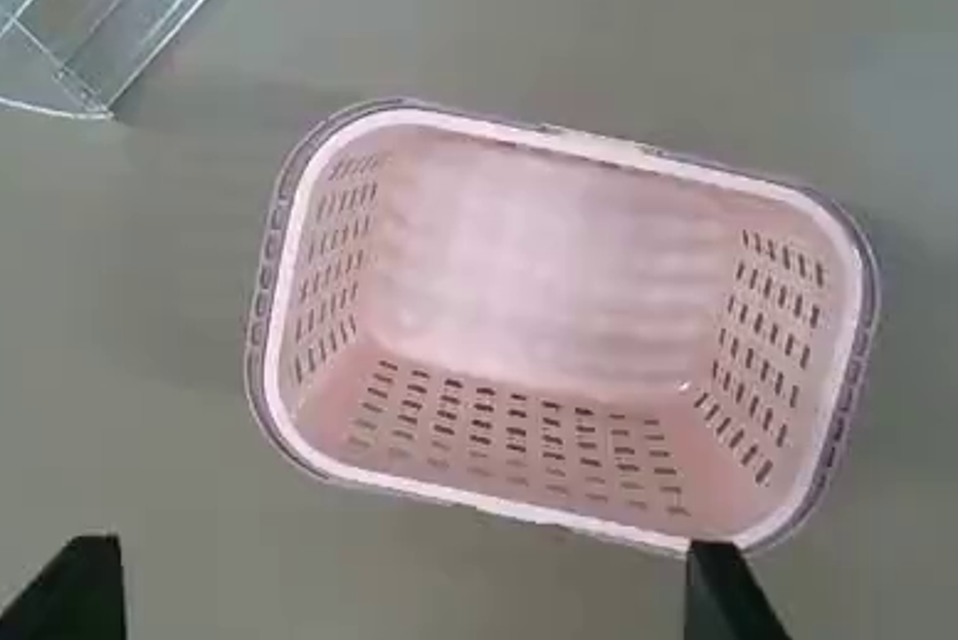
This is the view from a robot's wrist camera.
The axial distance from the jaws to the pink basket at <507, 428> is 42.0 cm.
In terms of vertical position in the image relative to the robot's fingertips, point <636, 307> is further up.
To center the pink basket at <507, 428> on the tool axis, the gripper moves 2.9 cm to the right and 11.6 cm down.
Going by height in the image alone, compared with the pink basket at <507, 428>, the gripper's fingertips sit lower.
